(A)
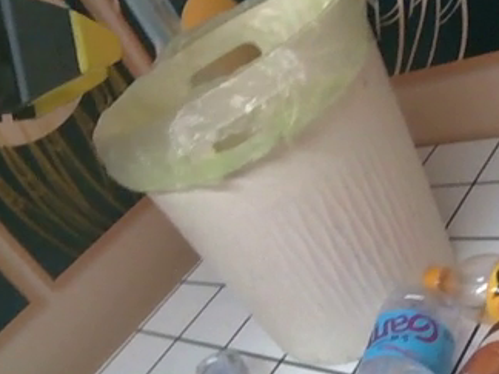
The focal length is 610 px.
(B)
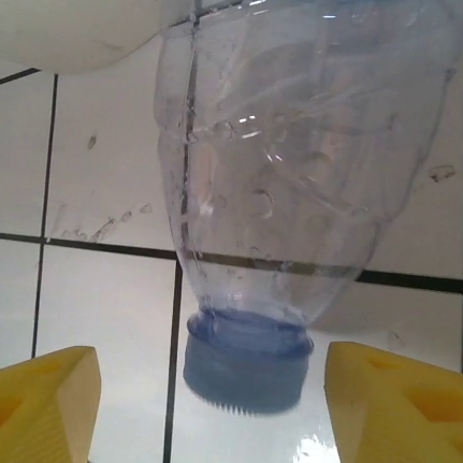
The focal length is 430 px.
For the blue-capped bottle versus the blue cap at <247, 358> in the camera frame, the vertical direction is up.
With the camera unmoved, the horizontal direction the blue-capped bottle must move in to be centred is left.
